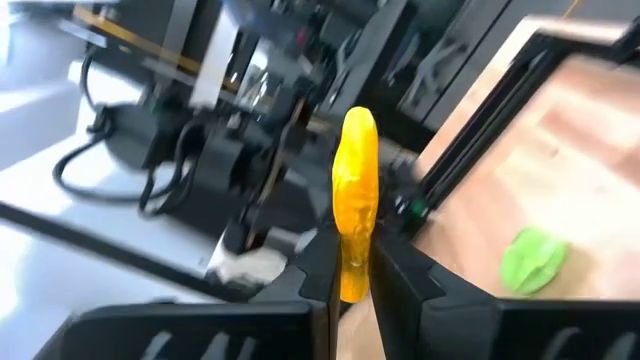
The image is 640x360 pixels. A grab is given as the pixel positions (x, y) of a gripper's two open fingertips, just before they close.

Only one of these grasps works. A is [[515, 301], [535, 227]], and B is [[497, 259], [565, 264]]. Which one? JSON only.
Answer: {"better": "A", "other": "blocked"}

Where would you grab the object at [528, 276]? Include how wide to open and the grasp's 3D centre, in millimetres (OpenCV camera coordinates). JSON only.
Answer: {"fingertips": [[520, 301], [554, 230]], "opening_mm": 85, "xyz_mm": [229, 92, 348]}

